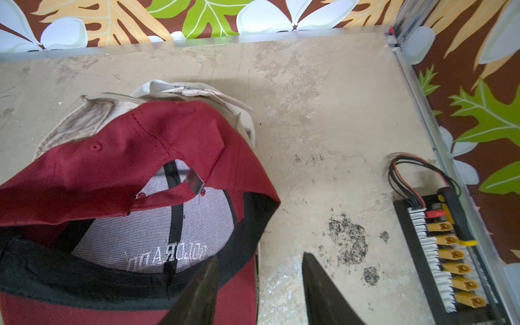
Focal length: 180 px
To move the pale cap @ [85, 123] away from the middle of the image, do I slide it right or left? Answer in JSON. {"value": "left"}
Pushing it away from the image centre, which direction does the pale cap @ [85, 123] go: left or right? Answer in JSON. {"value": "left"}
